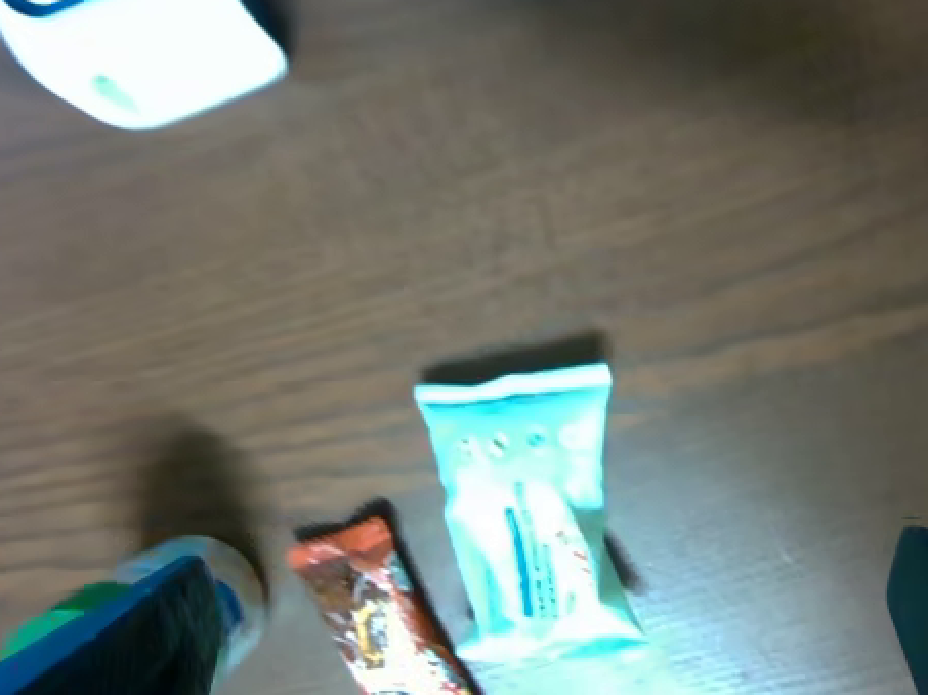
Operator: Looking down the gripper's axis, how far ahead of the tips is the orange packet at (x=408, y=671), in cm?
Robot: around 14.1 centimeters
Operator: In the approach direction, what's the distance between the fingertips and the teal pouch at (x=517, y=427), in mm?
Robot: around 172 millimeters
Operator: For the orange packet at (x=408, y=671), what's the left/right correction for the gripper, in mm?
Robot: left by 59 millimeters
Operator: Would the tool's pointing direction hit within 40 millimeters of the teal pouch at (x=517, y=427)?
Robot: no
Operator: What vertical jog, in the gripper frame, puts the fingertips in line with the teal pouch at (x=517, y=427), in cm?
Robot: down by 7.1 centimeters
